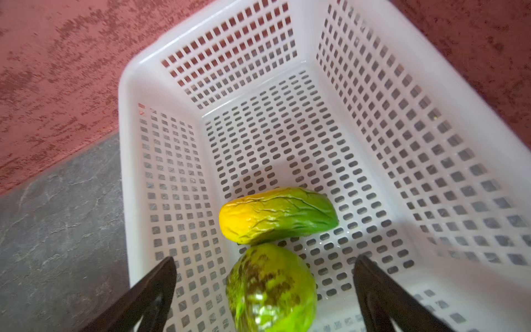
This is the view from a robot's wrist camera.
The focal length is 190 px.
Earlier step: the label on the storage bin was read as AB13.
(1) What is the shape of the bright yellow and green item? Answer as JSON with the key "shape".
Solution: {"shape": "oblong"}
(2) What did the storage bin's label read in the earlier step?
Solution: The storage bin's label read AB13.
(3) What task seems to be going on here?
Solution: picking up or placing produce
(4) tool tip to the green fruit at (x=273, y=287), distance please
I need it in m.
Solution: around 0.057 m
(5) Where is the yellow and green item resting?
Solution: in the white basket
